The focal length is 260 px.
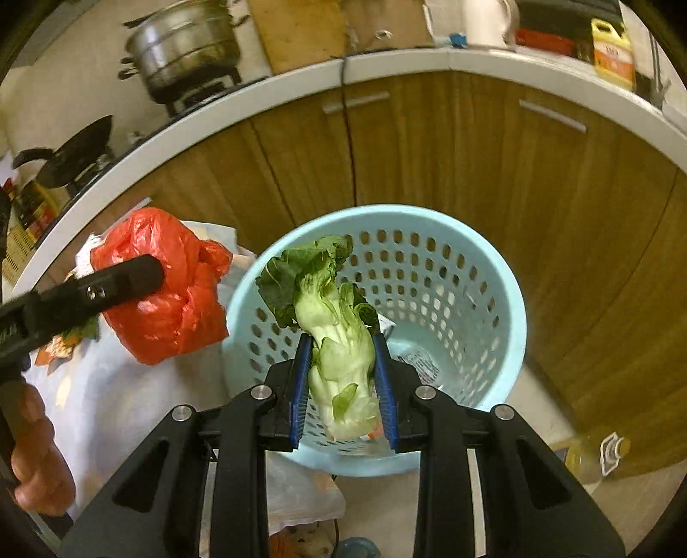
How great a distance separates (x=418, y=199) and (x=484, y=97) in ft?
1.078

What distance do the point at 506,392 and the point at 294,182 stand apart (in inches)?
19.36

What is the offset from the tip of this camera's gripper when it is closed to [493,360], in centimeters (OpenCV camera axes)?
(12.3, 3.1, 5.7)

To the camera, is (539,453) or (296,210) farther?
(296,210)

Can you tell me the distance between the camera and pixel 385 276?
0.358m

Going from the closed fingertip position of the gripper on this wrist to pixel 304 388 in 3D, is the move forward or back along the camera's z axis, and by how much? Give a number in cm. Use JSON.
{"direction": "back", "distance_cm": 4.0}

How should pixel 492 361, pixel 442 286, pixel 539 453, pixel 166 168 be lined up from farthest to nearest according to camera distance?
1. pixel 166 168
2. pixel 442 286
3. pixel 492 361
4. pixel 539 453

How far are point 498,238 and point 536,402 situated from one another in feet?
1.760

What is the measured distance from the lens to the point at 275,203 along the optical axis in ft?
1.669

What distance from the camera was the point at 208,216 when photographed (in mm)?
462

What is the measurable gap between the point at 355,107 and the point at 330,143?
8.9 cm

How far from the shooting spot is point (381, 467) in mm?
131

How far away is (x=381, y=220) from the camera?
0.298 m

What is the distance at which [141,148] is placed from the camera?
30.6 cm

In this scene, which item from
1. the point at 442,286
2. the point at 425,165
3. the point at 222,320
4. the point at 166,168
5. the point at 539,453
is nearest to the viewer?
the point at 539,453

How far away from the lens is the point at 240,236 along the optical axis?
52.3cm

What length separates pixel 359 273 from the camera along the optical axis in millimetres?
357

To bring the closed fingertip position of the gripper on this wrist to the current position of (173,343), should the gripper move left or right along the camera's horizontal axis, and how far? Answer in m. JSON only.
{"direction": "left", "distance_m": 0.082}

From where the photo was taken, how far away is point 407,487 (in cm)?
56.4

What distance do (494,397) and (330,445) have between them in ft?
0.388

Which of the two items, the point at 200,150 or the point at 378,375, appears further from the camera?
the point at 200,150

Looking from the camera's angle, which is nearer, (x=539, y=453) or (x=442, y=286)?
(x=539, y=453)

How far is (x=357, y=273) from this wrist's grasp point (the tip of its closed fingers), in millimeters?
233

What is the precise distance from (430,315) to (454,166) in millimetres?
483

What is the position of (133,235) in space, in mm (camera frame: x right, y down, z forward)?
(-108, -22, 103)

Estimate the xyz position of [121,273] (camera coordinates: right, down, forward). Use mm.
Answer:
(-97, -3, 86)

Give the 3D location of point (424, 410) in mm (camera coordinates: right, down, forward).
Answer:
(24, 39, 70)
